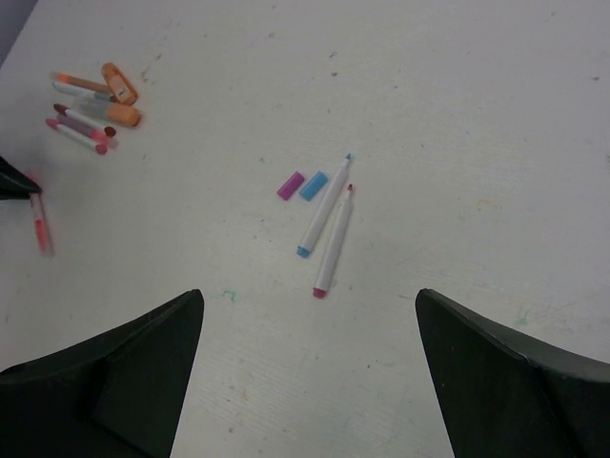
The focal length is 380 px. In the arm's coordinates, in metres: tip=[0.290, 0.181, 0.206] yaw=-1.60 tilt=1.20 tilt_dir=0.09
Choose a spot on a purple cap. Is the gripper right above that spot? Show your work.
Purple cap: at (291, 185)
Going straight down, the gripper lands at: (375, 320)
Gap right in the image ~ -0.077 m
Gap up in the image ~ 0.134 m
Image right, in the arm's axes = (cos(yaw), sin(yaw)) = (cos(-1.60), sin(-1.60)) = (-0.029, -1.000)
Image up, in the arm's axes = (-sin(yaw), cos(yaw)) = (1.000, -0.029)
Move = gap right * image right + gap up * image up = -0.077 * (-0.029, -1.000) + 0.134 * (1.000, -0.029) = (0.136, 0.073) m
Goal = tip + move = (0.290, 0.181) + (0.136, 0.073) = (0.426, 0.254) m
Length of the move = sqrt(0.136**2 + 0.073**2) = 0.154 m
Lined up (within 0.02 m)? 0.154 >= 0.02, so no
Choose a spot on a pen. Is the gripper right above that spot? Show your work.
Pen: at (334, 247)
Going straight down, the gripper lands at: (375, 320)
Gap right in the image ~ -0.035 m
Gap up in the image ~ 0.067 m
Image right, in the arm's axes = (cos(yaw), sin(yaw)) = (cos(-1.60), sin(-1.60)) = (-0.029, -1.000)
Image up, in the arm's axes = (-sin(yaw), cos(yaw)) = (1.000, -0.029)
Move = gap right * image right + gap up * image up = -0.035 * (-0.029, -1.000) + 0.067 * (1.000, -0.029) = (0.068, 0.033) m
Goal = tip + move = (0.290, 0.181) + (0.068, 0.033) = (0.358, 0.214) m
Length of the move = sqrt(0.068**2 + 0.033**2) = 0.076 m
Lined up (within 0.02 m)? 0.076 >= 0.02, so no
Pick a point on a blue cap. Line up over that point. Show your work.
Blue cap: at (318, 180)
Going straight down, the gripper lands at: (375, 320)
Gap right in the image ~ -0.049 m
Gap up in the image ~ 0.137 m
Image right, in the arm's axes = (cos(yaw), sin(yaw)) = (cos(-1.60), sin(-1.60)) = (-0.029, -1.000)
Image up, in the arm's axes = (-sin(yaw), cos(yaw)) = (1.000, -0.029)
Move = gap right * image right + gap up * image up = -0.049 * (-0.029, -1.000) + 0.137 * (1.000, -0.029) = (0.138, 0.045) m
Goal = tip + move = (0.290, 0.181) + (0.138, 0.045) = (0.428, 0.226) m
Length of the move = sqrt(0.138**2 + 0.045**2) = 0.145 m
Lined up to begin with (within 0.02 m)? 0.145 >= 0.02, so no
